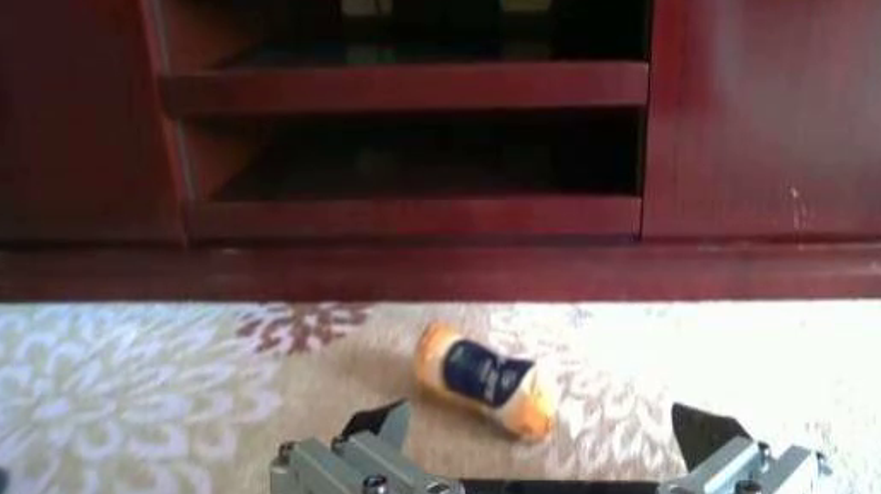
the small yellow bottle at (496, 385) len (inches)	7
